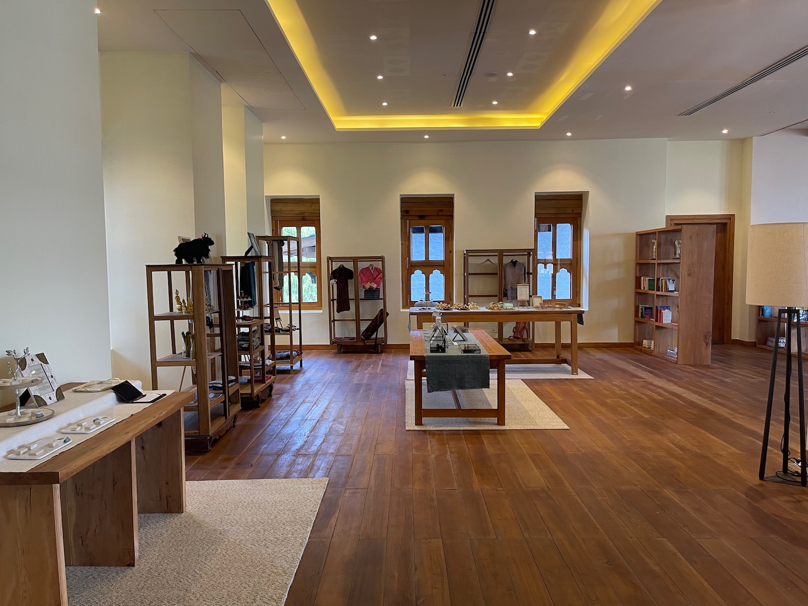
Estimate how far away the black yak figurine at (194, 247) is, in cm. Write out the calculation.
Edges: (175, 257), (214, 242)
Real size ≈ 33.6 cm
Size in pixels = √((214 - 175)² + (257 - 242)²) = 42 px
Focal length ≈ 500 px
Distance from the camera = focal length · real size / size in pixels = 500 · 33.6 / 42 = 400.0 cm
